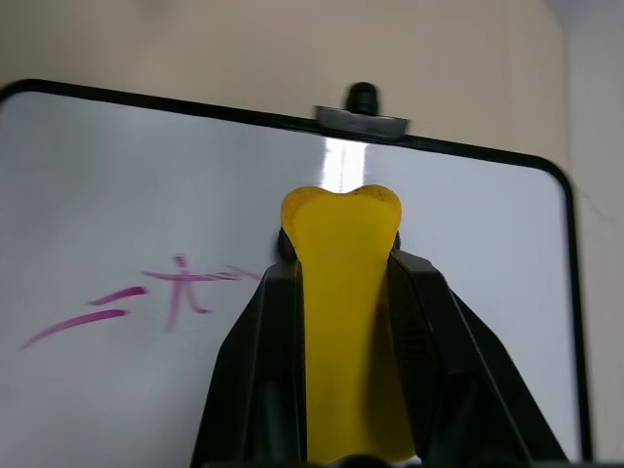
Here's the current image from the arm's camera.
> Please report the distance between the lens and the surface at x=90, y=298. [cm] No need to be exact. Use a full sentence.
Relative to the camera, the surface at x=90, y=298 sits at a depth of 11 centimeters.
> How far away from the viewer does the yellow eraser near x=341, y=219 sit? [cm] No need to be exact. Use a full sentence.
The range from the camera to the yellow eraser near x=341, y=219 is 9 centimeters.
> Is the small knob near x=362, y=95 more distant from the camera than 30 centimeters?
nope
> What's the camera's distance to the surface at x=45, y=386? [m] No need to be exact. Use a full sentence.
The camera is separated from the surface at x=45, y=386 by 0.10 meters.
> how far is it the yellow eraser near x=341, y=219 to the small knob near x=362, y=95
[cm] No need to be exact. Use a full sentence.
The small knob near x=362, y=95 lies at a distance from the yellow eraser near x=341, y=219 of about 6 centimeters.
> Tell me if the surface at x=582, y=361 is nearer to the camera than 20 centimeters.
yep
